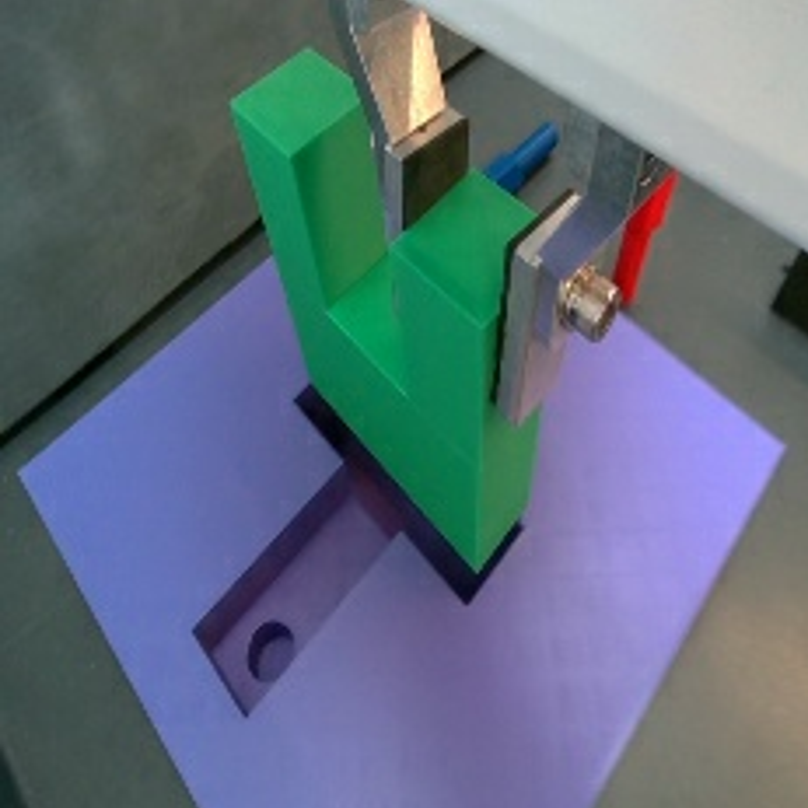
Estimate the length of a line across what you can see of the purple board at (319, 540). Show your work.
Physical size ≈ 24.2 cm
Edges: (88, 414), (637, 715)
Apparent size = √((637 - 88)² + (715 - 414)²) = 626 px
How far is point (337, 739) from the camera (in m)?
0.184
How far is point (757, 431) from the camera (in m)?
0.231
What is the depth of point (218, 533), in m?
0.216
